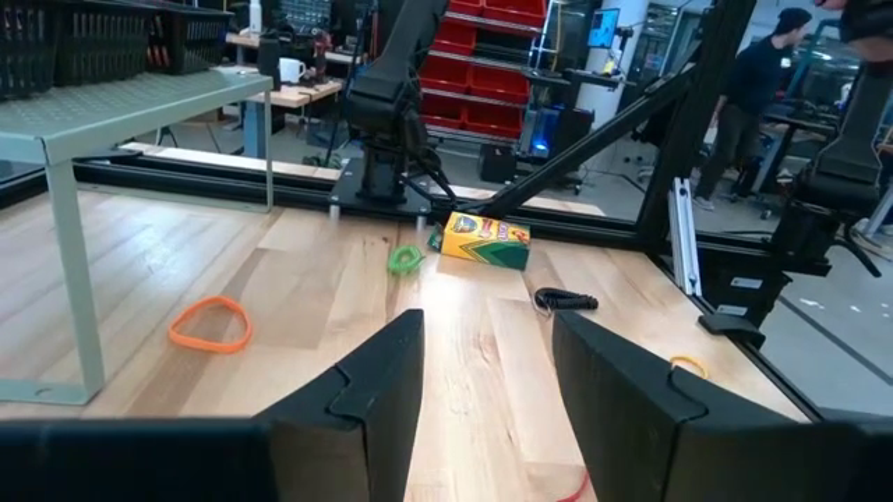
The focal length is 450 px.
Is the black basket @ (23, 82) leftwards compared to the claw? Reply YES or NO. YES
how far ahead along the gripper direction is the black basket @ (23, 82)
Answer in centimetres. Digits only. 16.3
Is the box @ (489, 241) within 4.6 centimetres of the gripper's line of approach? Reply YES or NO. NO
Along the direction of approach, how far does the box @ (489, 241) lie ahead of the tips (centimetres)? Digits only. 37.8
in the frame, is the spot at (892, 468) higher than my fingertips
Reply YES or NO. NO
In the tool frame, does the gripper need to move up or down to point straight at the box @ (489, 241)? down
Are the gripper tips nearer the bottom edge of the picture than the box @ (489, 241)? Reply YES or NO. YES
